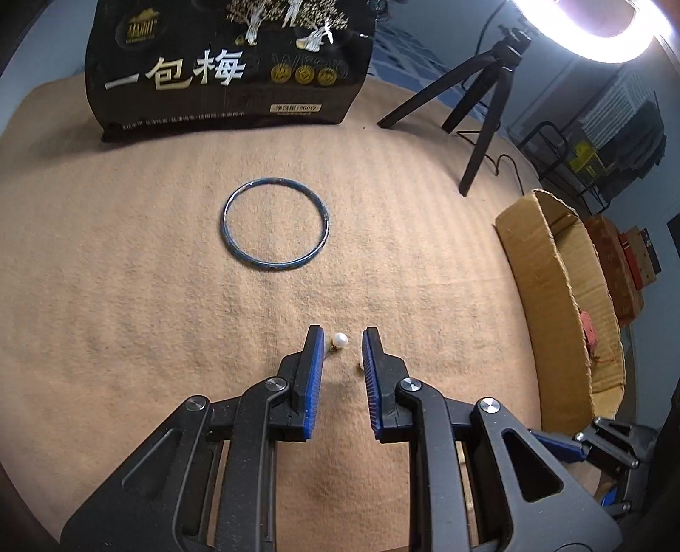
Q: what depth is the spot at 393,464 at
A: The camera sees the spot at 393,464 at a depth of 119 millimeters.
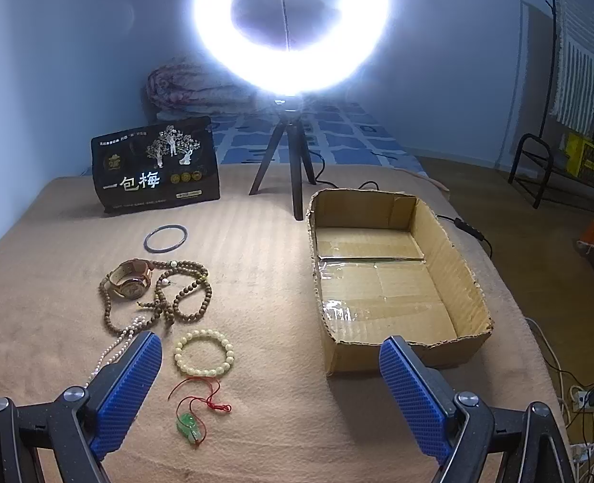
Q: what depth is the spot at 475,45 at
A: The camera sees the spot at 475,45 at a depth of 1273 millimeters.
